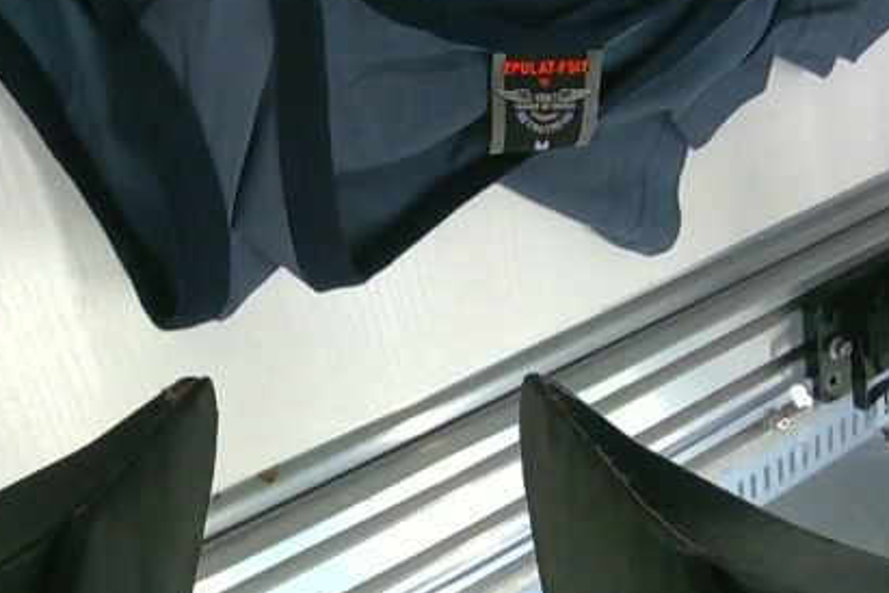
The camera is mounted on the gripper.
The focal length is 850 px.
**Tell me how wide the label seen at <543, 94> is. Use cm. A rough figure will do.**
The label seen at <543, 94> measures 4 centimetres across.

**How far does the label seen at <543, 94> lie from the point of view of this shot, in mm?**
From where the picture was taken, the label seen at <543, 94> is about 312 millimetres away.

